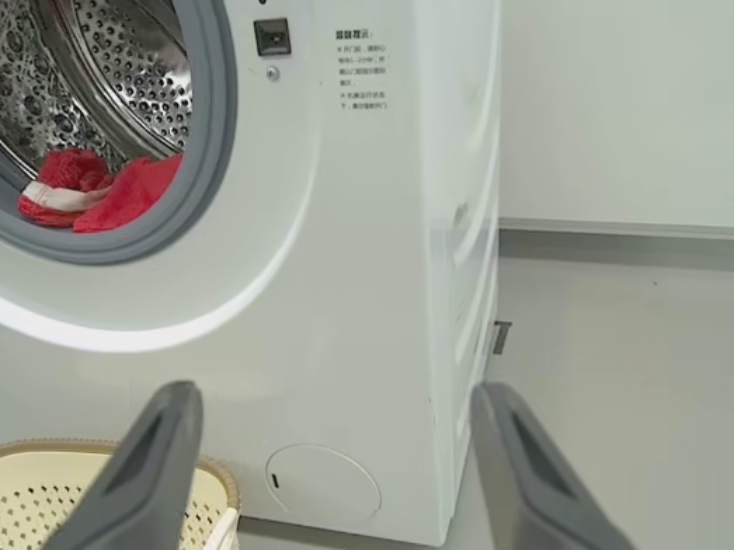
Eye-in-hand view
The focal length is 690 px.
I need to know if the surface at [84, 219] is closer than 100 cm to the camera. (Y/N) Y.
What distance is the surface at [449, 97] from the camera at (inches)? 20.6 in.
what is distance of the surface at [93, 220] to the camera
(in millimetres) 586 mm.
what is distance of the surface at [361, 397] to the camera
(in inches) 21.7 in.
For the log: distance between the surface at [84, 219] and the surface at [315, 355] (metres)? 0.235 m.
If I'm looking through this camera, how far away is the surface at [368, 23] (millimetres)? 424 mm.
